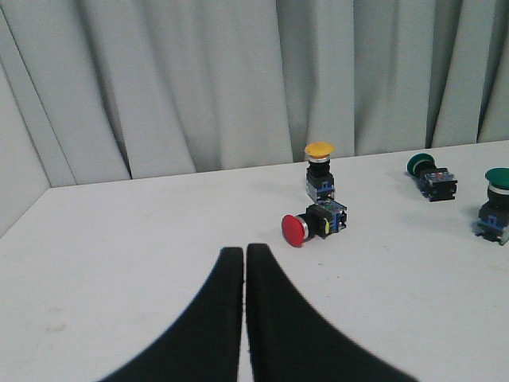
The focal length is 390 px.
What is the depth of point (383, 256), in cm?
43.1
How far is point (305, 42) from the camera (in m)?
0.582
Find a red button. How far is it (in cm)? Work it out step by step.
Position in the image: (292, 227)
Edges: (293, 216), (293, 245)
Span in pixels = 245 − 216 = 29 px
Physical span ≈ 3.6 cm
Depth = focal length × physical span ÷ span in pixels = 390 × 3.6 ÷ 29 = 48.4 cm
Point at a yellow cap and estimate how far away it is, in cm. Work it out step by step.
Position in the image: (319, 149)
Edges: (305, 150), (333, 150)
Span in pixels = 333 − 305 = 28 px
Physical span ≈ 3.8 cm
Depth = focal length × physical span ÷ span in pixels = 390 × 3.8 ÷ 28 = 52.9 cm
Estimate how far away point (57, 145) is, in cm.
64.8
